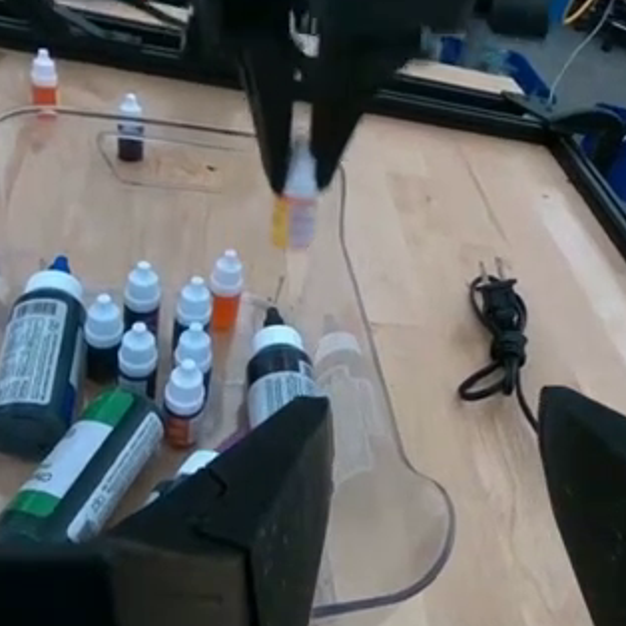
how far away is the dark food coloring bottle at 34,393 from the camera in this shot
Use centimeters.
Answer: Around 27.0 centimeters.
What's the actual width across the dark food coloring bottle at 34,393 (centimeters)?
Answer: Something like 3.5 centimeters.
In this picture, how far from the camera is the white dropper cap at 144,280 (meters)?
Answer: Close to 0.320 meters.
